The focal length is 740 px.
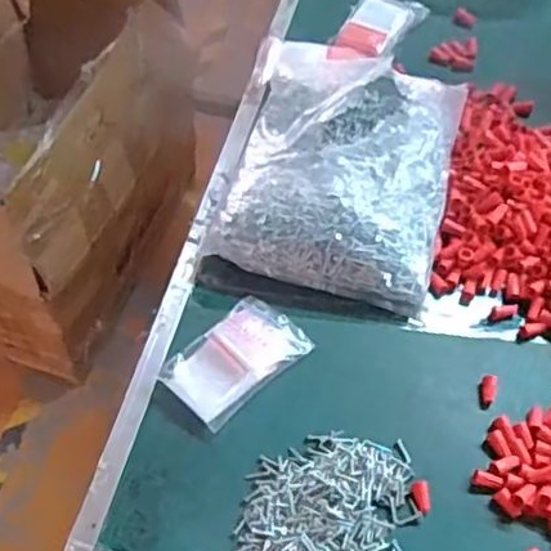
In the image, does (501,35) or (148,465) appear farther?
(501,35)

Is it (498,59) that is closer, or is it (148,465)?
(148,465)

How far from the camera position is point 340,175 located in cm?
66.6

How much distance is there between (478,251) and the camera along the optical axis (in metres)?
0.680

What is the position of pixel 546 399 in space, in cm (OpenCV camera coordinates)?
(21.8, 10.2, 59.7)

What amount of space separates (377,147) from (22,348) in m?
0.915

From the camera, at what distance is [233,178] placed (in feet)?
2.414

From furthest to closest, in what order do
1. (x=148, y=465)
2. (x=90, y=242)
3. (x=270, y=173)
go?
(x=90, y=242) > (x=270, y=173) > (x=148, y=465)

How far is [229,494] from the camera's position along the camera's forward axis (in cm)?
54.3

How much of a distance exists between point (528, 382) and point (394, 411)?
11.6cm

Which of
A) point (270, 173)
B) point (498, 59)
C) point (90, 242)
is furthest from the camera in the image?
point (90, 242)

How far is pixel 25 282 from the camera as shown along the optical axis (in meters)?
1.176

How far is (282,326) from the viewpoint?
633 millimetres

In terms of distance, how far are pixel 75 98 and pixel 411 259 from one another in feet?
2.549

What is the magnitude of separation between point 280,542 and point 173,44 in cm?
120.4

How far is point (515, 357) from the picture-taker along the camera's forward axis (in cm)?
63.4

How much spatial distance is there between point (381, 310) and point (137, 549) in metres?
0.297

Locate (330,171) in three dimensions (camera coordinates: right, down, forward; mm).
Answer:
(47, -87, 671)

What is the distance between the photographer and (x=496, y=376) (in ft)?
1.999

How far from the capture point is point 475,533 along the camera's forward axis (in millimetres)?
529

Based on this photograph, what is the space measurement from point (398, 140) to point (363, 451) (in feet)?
0.954

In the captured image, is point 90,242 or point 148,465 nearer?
point 148,465

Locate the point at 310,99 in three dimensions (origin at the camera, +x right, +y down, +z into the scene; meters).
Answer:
(0.032, -0.163, 0.746)
